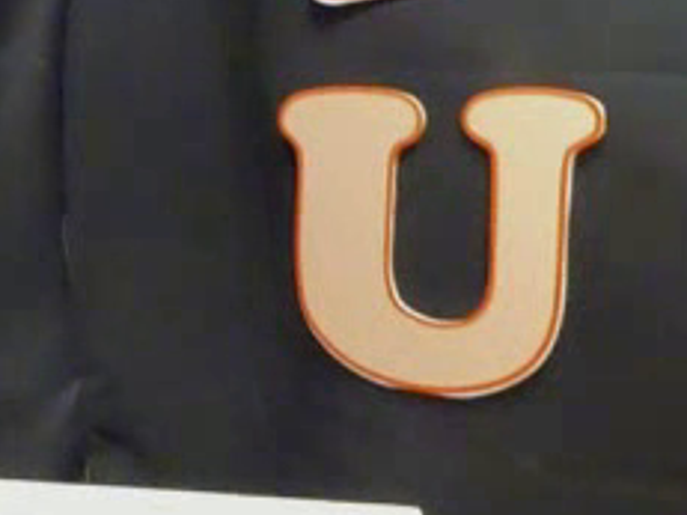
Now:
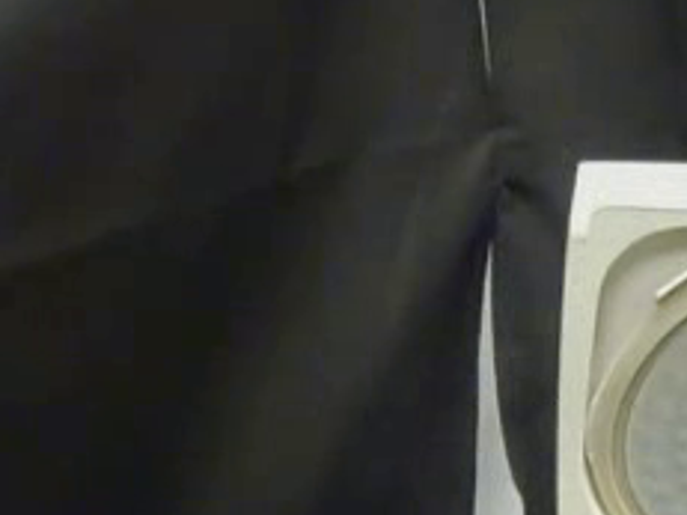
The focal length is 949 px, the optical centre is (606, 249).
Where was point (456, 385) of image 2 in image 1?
out of view
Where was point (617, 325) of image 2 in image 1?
out of view
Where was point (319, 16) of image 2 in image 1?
out of view
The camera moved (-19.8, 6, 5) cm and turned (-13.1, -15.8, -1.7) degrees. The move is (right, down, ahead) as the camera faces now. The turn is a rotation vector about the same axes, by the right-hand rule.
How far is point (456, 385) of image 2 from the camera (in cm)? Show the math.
Match in image 1: out of view, so can't triangulate
Depth ≈ 113.8 cm
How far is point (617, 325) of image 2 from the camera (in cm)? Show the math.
Match in image 1: out of view, so can't triangulate
Depth ≈ 39.2 cm
